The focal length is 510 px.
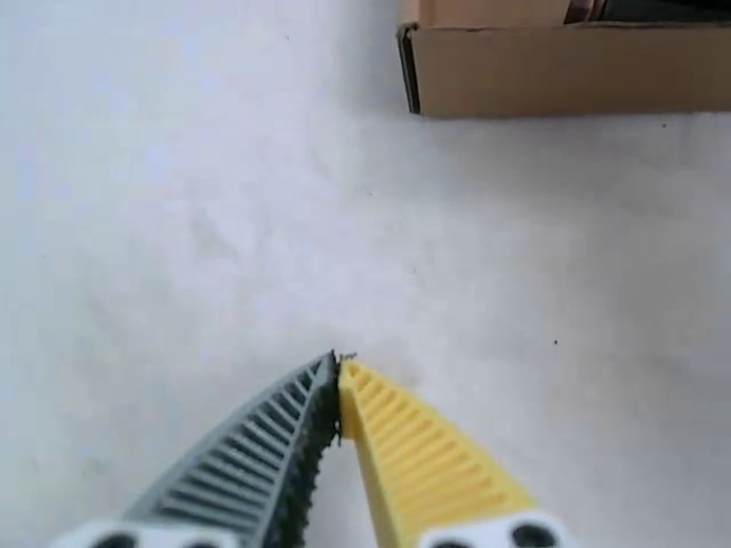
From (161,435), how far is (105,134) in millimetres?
114

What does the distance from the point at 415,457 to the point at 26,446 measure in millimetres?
141

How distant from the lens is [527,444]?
5.40 inches

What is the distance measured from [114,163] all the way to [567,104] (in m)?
0.157

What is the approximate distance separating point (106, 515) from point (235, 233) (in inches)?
3.72

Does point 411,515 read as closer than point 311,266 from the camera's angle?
Yes

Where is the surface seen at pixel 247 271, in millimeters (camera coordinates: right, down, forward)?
(-39, -2, 168)

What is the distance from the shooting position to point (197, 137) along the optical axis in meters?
0.186

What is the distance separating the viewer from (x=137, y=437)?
161 mm

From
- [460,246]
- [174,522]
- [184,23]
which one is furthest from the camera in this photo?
[184,23]

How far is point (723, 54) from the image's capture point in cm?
12.8

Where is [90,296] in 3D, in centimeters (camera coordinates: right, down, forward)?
(-9.5, 0.7, 17.8)

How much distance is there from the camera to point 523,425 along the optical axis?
0.139 meters

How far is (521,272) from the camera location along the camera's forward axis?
0.491 ft

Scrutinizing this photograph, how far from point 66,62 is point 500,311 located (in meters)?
0.197

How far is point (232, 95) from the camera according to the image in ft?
0.618

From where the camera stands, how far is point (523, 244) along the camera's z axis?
152mm

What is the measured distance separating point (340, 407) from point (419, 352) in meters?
0.037

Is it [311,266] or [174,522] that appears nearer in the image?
[174,522]

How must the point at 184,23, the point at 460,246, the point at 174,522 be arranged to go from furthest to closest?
the point at 184,23 → the point at 460,246 → the point at 174,522

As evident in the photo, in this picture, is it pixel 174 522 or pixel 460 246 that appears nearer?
pixel 174 522

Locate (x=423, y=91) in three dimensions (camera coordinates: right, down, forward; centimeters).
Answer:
(1.7, -5.5, 15.3)

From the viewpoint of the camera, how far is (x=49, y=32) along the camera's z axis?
8.55 inches
